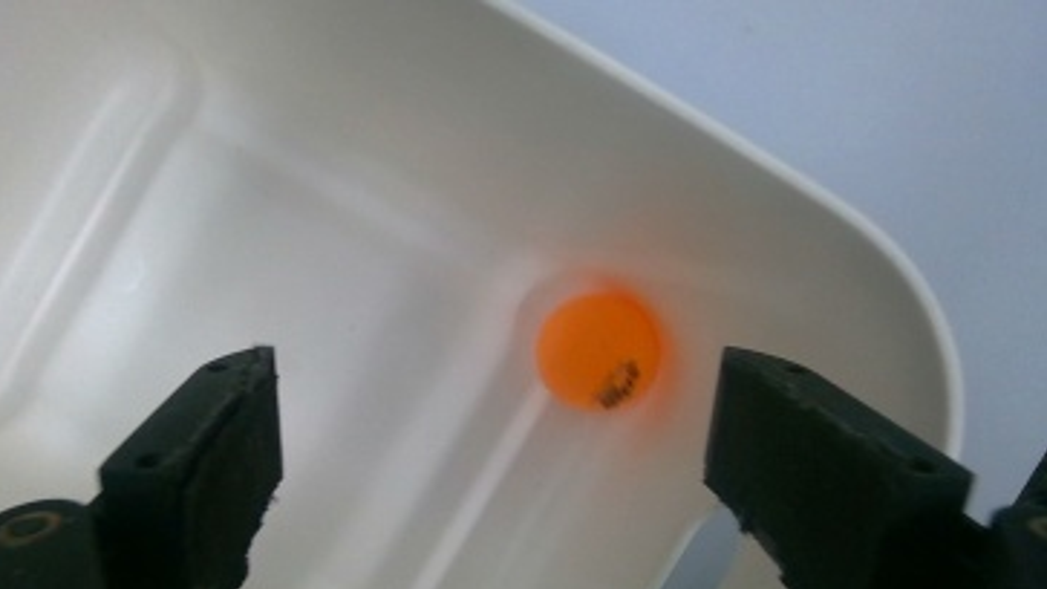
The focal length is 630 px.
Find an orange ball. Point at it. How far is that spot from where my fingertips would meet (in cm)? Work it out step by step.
Where the fingertips would meet: at (498, 382), depth ≈ 11.2 cm
Orange ball: at (601, 347), depth ≈ 23.1 cm
Ahead = object depth − fingertip depth = 23.1 − 11.2 = 11.9 cm
Right of the fingertips ≈ 5.0 cm
Down from the fingertips ≈ -0.6 cm
Distance = √(ahead² + right² + down²) = √(11.9² + 5.0² + (-0.6)²) = 12.9 cm
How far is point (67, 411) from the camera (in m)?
0.246
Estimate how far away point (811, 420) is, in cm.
7.6
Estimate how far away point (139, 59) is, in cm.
23.5
